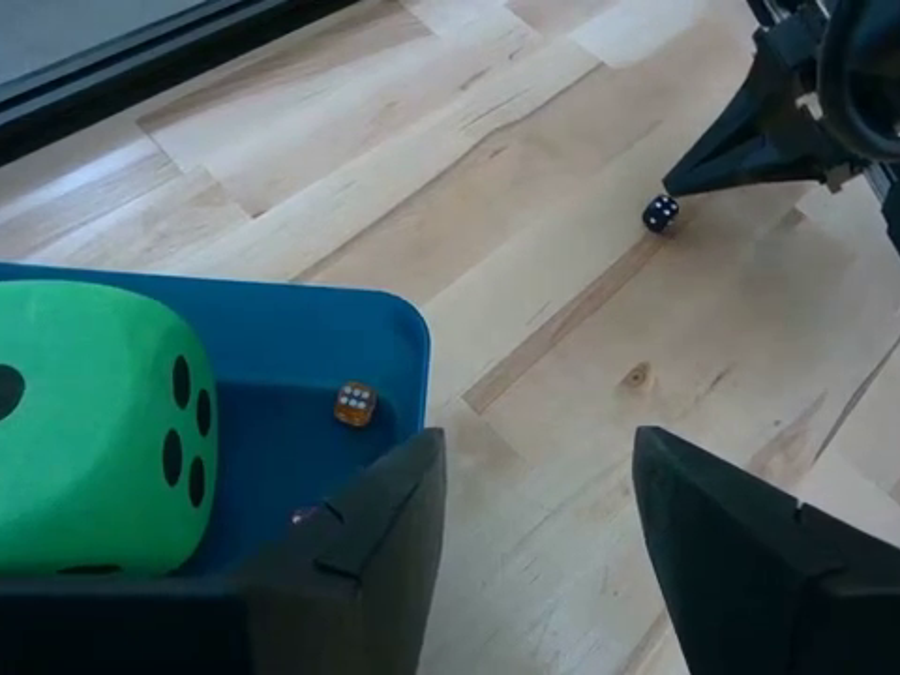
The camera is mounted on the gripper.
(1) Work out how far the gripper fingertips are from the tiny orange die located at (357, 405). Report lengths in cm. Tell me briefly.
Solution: Looks like 14.8 centimetres.
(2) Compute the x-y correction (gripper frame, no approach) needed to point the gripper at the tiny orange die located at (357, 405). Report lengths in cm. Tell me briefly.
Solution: You'd move 6.3 centimetres to the left and 5.2 centimetres down.
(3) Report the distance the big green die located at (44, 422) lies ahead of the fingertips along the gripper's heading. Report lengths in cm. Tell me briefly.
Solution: 4.4 centimetres or so.
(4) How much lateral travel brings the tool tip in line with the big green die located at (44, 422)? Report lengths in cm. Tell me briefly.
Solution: Around 12.7 centimetres to the left.
